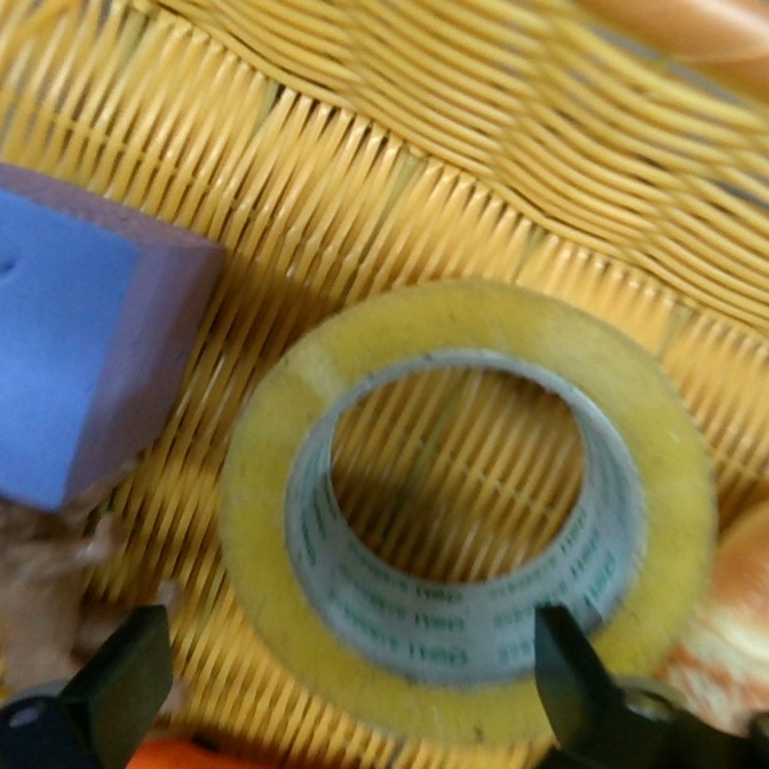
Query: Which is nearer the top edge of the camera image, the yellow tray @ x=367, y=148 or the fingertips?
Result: the yellow tray @ x=367, y=148
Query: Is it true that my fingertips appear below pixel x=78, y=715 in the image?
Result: no
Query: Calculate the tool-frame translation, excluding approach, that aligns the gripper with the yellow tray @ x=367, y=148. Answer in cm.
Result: 0.3 centimeters to the right / 12.5 centimeters up
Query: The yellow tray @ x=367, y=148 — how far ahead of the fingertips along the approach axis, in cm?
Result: ~2.4 centimeters
